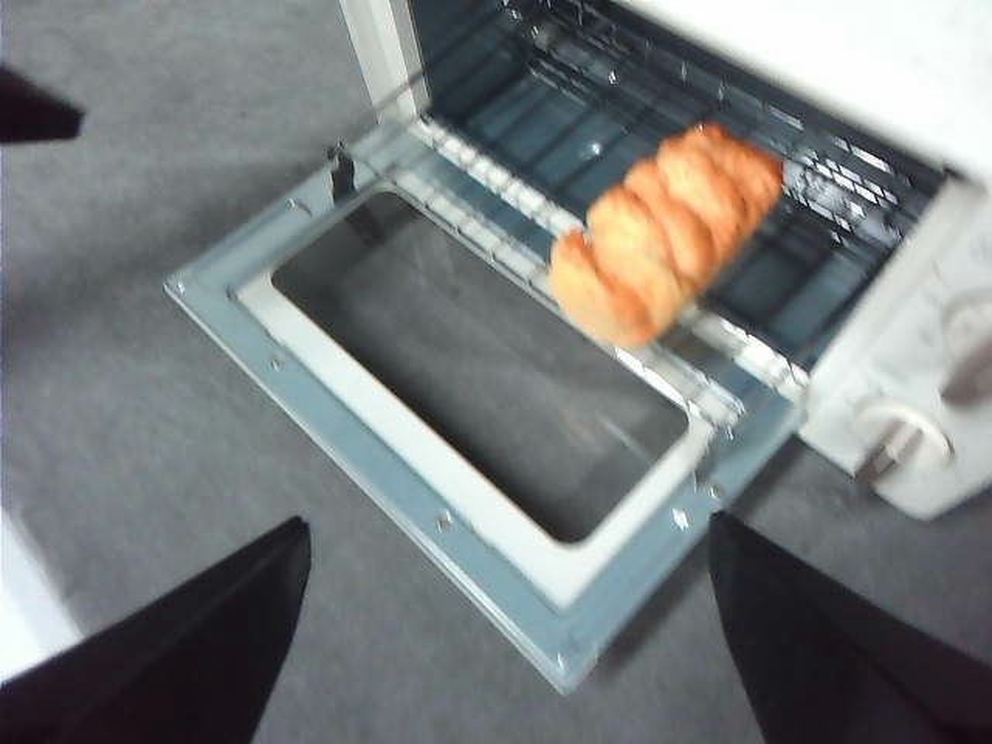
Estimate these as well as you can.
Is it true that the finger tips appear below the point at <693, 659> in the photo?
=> No.
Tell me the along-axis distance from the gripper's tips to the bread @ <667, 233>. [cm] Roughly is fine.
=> The bread @ <667, 233> is 18 centimetres ahead.
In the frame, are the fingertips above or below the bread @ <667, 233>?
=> In the frame, the fingertips are below the bread @ <667, 233>.
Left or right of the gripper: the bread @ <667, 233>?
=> right
